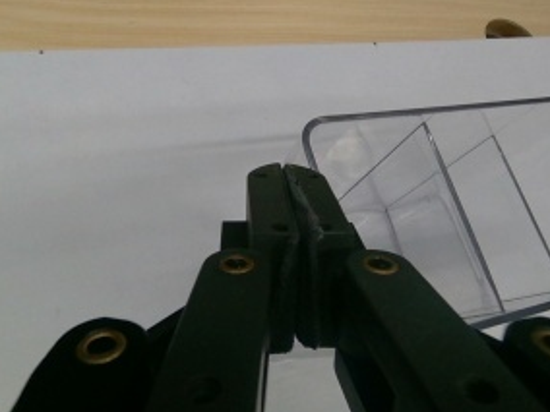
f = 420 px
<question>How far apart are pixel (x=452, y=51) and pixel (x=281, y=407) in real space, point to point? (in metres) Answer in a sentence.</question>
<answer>The straight-line distance between pixel (x=452, y=51) and pixel (x=281, y=407) is 0.252 m.</answer>
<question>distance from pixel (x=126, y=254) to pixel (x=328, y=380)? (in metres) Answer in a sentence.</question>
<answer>Measured in 3D, the distance from pixel (x=126, y=254) to pixel (x=328, y=380) is 0.106 m.</answer>
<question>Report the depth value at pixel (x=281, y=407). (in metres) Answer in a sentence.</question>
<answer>The distance from the camera to pixel (x=281, y=407) is 0.180 m.</answer>
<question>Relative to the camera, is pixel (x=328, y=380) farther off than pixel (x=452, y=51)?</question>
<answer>nope</answer>
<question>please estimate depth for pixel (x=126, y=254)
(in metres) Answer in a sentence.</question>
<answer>From where the picture was taken, pixel (x=126, y=254) is about 0.185 m away.</answer>
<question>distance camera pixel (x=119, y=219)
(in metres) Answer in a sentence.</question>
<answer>The z-distance from the camera to pixel (x=119, y=219) is 0.190 m.</answer>
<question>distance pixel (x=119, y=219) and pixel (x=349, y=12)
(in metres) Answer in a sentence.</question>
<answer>A string stretched from pixel (x=119, y=219) to pixel (x=349, y=12) would measure 0.230 m.</answer>
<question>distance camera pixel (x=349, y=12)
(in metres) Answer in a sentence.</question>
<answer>Pixel (x=349, y=12) sits 0.310 m from the camera.</answer>
